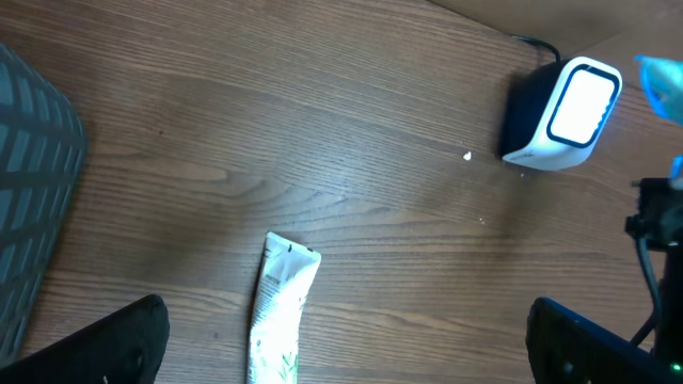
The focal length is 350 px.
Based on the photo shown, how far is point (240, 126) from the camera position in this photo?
36.1cm

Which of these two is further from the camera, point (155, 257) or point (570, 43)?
point (570, 43)

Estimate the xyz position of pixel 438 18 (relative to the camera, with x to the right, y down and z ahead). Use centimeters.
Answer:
(11.6, -21.5, 42.3)

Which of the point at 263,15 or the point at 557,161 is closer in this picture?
the point at 263,15

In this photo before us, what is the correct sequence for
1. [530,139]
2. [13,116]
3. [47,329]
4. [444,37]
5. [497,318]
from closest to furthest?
[13,116] < [47,329] < [530,139] < [444,37] < [497,318]

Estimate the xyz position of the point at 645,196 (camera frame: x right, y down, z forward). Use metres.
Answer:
(0.220, 0.002, 0.249)

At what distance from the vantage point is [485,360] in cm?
45.4

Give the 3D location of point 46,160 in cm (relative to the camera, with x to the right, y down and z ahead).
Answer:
(-20.2, -2.2, 23.3)

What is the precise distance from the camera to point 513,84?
1.496ft

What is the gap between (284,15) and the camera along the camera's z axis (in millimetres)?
371

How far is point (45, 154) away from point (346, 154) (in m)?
0.262

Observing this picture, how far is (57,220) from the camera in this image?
0.941 feet

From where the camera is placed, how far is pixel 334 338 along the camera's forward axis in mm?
395

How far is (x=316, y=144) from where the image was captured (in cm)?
38.4

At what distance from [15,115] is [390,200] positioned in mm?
327

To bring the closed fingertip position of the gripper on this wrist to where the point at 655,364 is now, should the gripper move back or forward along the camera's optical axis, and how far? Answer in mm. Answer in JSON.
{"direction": "back", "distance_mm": 33}

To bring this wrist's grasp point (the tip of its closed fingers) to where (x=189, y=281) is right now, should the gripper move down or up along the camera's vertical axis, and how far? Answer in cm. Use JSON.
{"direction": "down", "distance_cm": 5.5}

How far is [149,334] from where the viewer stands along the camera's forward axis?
0.085 m

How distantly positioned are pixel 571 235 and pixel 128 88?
0.579 meters

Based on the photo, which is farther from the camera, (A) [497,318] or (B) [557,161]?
(A) [497,318]

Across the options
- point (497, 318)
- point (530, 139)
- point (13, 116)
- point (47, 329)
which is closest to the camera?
point (13, 116)

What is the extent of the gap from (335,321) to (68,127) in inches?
12.28

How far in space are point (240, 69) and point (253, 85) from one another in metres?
0.020

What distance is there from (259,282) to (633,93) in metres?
0.600

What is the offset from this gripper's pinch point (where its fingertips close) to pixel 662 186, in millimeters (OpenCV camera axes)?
(218, -39, 138)

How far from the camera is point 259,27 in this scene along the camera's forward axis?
14.34 inches

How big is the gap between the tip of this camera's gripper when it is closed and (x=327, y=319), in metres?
0.316
